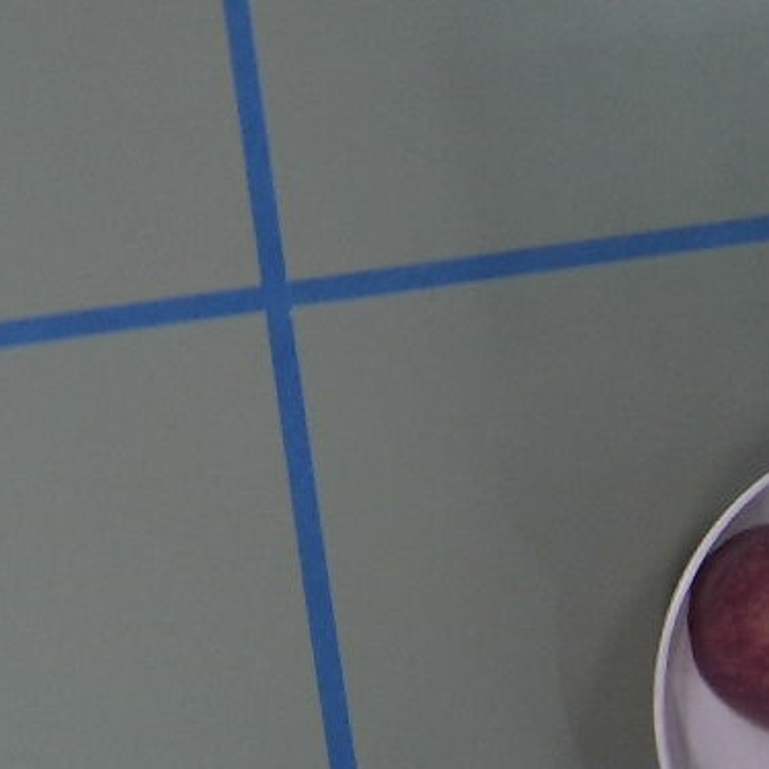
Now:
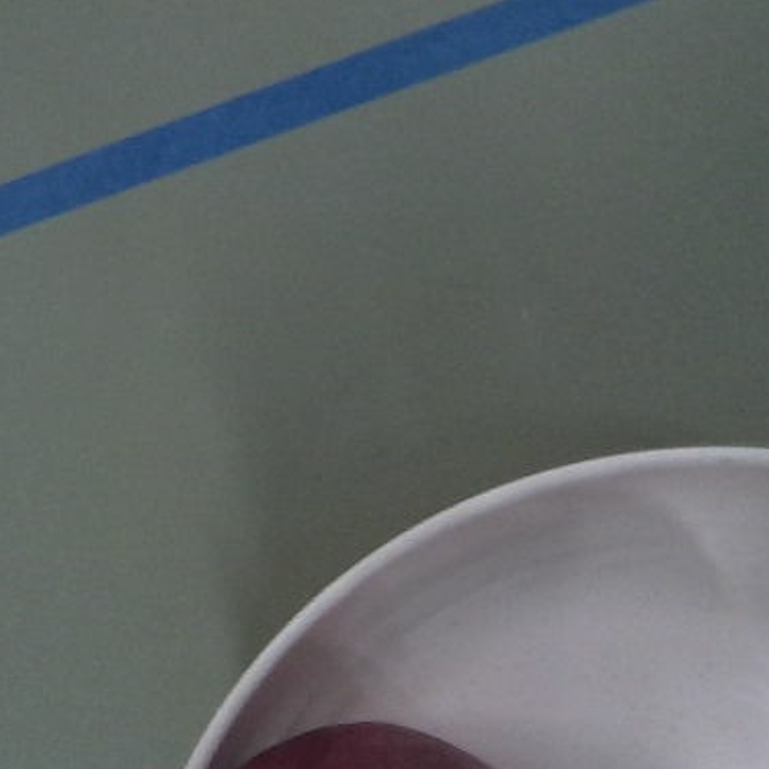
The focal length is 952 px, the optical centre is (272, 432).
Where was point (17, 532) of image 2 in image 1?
[590, 418]
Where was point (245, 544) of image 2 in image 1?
[705, 446]
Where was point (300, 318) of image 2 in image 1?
[749, 338]
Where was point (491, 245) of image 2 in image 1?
out of view
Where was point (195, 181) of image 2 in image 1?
[708, 260]
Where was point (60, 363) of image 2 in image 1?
[626, 337]
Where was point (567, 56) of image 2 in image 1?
out of view
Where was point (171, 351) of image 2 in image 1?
[683, 342]
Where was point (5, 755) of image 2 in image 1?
[564, 533]
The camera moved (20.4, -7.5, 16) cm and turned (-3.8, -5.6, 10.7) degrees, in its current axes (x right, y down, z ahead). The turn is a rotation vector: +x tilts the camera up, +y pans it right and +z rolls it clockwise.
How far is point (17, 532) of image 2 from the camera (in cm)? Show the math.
Match in image 1: (590, 418)
Lens distortion: small
Without the rotation = (590, 418) rotated by (3.8, 5.6, -10.7) degrees = (684, 283)
Shift in x = 684 − 17 = 667 px
Pixels from centre = 684 − 272 = 412 px
Depth = (focal length × move right − pixels from centre × move ahead) / shift = (952 × 20.4 − 412 × 16) / 667 = (19420.8 − 6592) / 667 = 12828.8 / 667 = 19.2 cm
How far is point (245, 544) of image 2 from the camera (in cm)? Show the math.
Match in image 1: (705, 446)
Lens distortion: small
Without the rotation = (705, 446) rotated by (3.8, 5.6, -10.7) degrees = (813, 288)
Shift in x = 813 − 245 = 568 px
Pixels from centre = 813 − 272 = 541 px
Depth = (focal length × move right − pixels from centre × move ahead) / shift = (952 × 20.4 − 541 × 16) / 568 = (19420.8 − 8656) / 568 = 10764.8 / 568 = 19.0 cm
